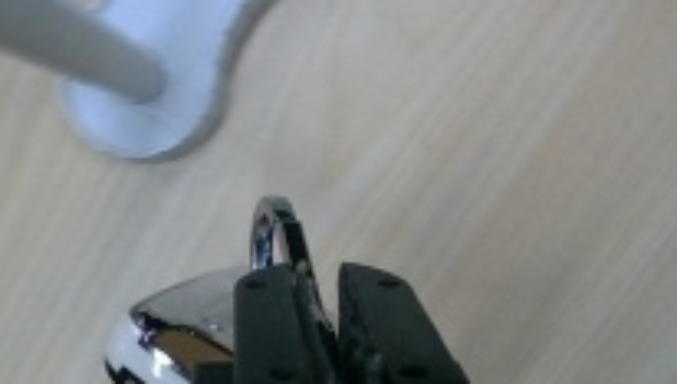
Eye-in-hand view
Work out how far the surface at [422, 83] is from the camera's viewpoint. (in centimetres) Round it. Estimated at 26 centimetres.
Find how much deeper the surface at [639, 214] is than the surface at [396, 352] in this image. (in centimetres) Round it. Estimated 17 centimetres.
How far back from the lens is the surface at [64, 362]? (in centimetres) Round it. Around 26 centimetres.
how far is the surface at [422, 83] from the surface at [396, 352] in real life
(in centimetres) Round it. Best guess: 18 centimetres.
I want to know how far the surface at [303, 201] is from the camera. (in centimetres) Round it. I'd say 26 centimetres.
